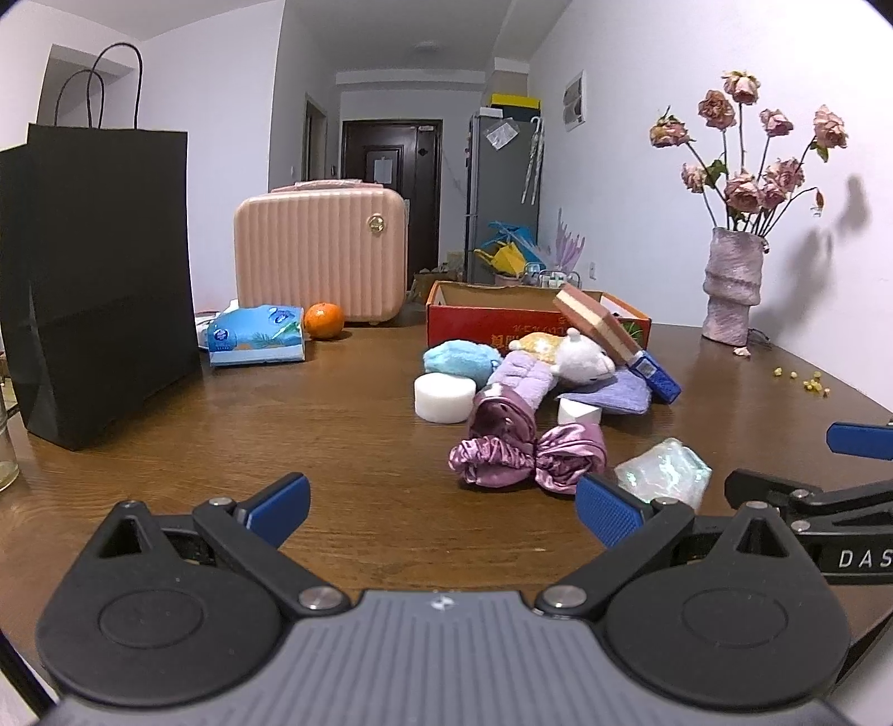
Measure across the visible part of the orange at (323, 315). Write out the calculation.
Actual size ≈ 5.7 cm
Edge pixels: (323, 302), (323, 339)
Size in pixels = 339 − 302 = 37 px
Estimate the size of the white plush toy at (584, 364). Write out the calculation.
Actual size ≈ 5.9 cm
Edge pixels: (557, 346), (606, 378)
Size in pixels = √((606 − 557)² + (378 − 346)²) = 59 px
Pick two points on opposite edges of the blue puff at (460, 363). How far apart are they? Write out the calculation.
Actual size ≈ 3.7 cm
Edge pixels: (457, 375), (468, 341)
Size in pixels = √((468 − 457)² + (375 − 341)²) = 36 px
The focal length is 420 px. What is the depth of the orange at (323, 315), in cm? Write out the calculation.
Distance = focal length × actual size / size in pixels = 420 × 5.7 / 37 = 64.7 cm
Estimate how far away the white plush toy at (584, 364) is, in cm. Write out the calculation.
Distance = focal length × actual size / size in pixels = 420 × 5.9 / 59 = 42.0 cm
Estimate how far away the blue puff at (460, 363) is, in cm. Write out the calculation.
Distance = focal length × actual size / size in pixels = 420 × 3.7 / 36 = 43.2 cm
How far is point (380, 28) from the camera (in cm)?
272.7
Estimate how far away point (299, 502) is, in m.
0.131
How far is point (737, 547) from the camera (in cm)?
6.7
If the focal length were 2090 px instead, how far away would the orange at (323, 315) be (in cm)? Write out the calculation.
Distance = focal length × actual size / size in pixels = 2090 × 5.7 / 37 = 322.0 cm
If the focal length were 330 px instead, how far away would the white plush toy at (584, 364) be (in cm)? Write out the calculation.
Distance = focal length × actual size / size in pixels = 330 × 5.9 / 59 = 33.0 cm
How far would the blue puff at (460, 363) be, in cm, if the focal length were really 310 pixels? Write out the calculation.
Distance = focal length × actual size / size in pixels = 310 × 3.7 / 36 = 31.9 cm
